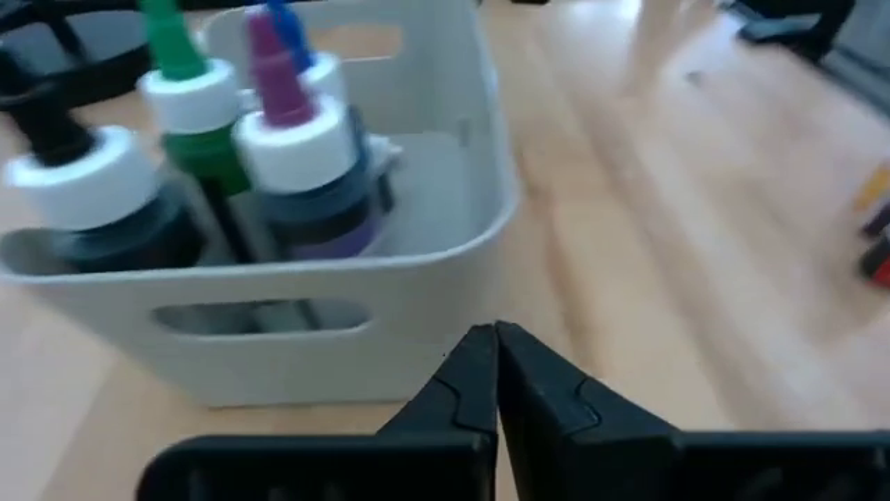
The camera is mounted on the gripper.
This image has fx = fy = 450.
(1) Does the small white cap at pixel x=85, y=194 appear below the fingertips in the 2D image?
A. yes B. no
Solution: B
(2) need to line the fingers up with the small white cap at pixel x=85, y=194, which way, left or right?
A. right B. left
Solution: B
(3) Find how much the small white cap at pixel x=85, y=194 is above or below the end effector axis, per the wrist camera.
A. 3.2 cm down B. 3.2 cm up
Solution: B
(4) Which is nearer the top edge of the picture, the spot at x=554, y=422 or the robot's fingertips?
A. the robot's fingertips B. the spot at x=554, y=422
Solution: A
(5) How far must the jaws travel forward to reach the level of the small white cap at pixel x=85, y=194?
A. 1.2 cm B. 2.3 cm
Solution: A
